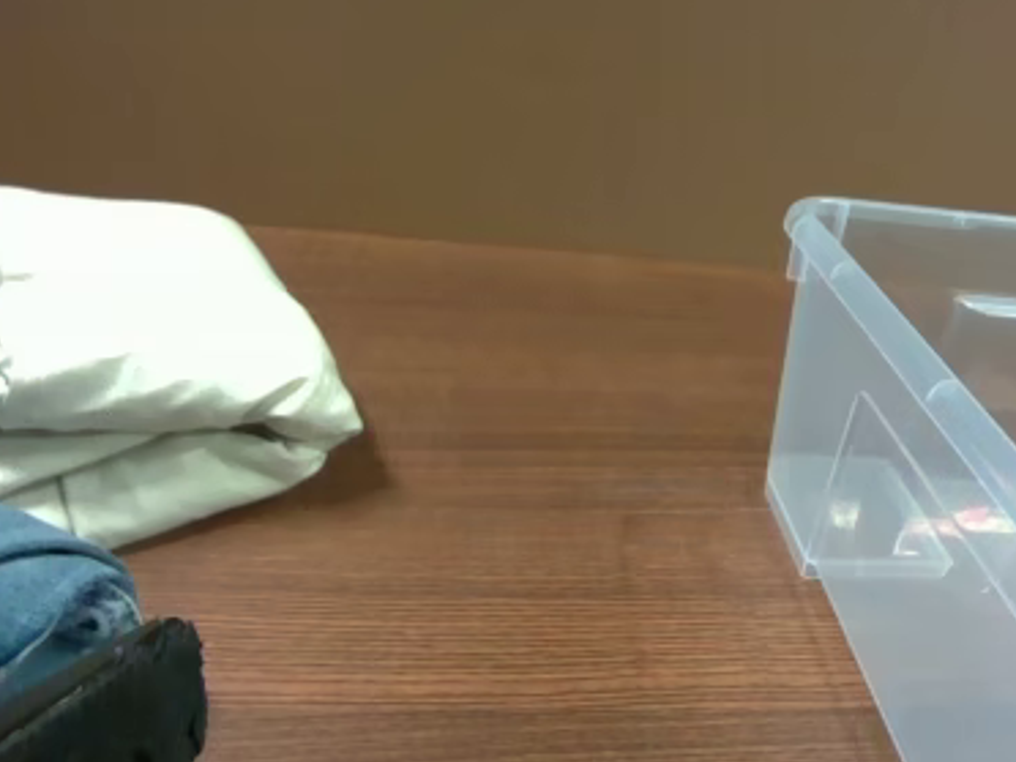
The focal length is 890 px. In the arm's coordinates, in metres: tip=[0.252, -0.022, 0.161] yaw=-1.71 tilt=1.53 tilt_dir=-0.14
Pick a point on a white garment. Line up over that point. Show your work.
White garment: pixel (124, 400)
Where the gripper would land: below the picture
Gap right in the picture ≈ -0.166 m
Gap up in the picture ≈ 0.196 m
Picture right, in the arm's axes = (cos(yaw), sin(yaw)) = (cos(-1.71), sin(-1.71)) = (-0.139, -0.990)
Picture up, in the arm's axes = (-sin(yaw), cos(yaw)) = (0.990, -0.139)
Move = gap right × picture right + gap up × picture up = -0.166 × (-0.139, -0.990) + 0.196 × (0.990, -0.139) = (0.217, 0.137) m
New position = tip + move = (0.252, -0.022) + (0.217, 0.137) = (0.469, 0.115) m
Distance to move = √(0.217² + 0.137²) = 0.257 m
Lined up already (within 0.02 m)? 0.257 ≥ 0.02, so no
